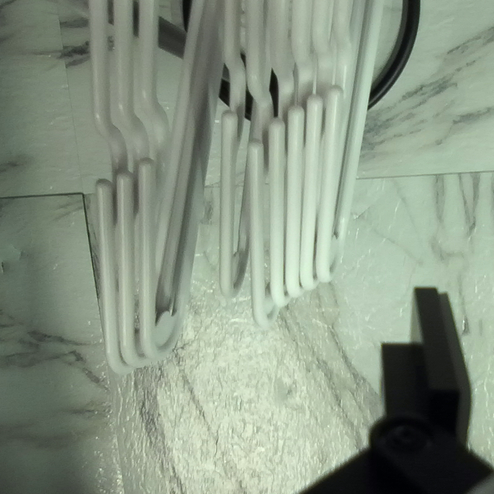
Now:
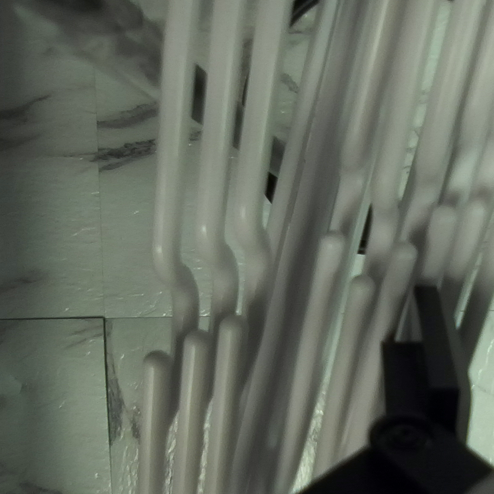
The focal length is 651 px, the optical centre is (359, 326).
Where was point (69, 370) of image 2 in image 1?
[58, 238]
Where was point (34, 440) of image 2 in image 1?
[36, 297]
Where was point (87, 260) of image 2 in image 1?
[64, 145]
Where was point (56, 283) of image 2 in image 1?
[40, 165]
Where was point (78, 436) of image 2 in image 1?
[71, 292]
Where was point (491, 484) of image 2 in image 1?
on the gripper
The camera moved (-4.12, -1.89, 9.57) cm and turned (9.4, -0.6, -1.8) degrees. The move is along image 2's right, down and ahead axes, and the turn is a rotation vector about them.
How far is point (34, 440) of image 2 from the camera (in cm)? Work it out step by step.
Match in image 1: (36, 297)
Lens distortion: small
Corrected for the turn = (36, 297) rotated by (-9.4, 0.6, 1.8) degrees = (42, 394)
Disparity in y = 394 − 440 = -46 px
Pixels from centre = 394 − 326 = 68 px
Depth = (focal length × move down − pixels from centre × move ahead) ÷ disparity = (651 × (-1.89) − 68 × 9.57) ÷ (-46) = (-1230.39 − 650.76) ÷ (-46) = -1881.15 ÷ (-46) = 40.9 cm
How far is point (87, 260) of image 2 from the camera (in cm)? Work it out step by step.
Match in image 1: (64, 145)
Lens distortion: small
Corrected for the turn = (64, 145) rotated by (-9.4, 0.6, 1.8) degrees = (85, 248)
Disparity in y = 248 − 260 = -12 px
Pixels from centre = 248 − 326 = -78 px
Depth = (focal length × move down − pixels from centre × move ahead) ÷ disparity = (651 × (-1.89) − (-78) × 9.57) ÷ (-12) = (-1230.39 − (-746.46)) ÷ (-12) = -483.93 ÷ (-12) = 40.3 cm
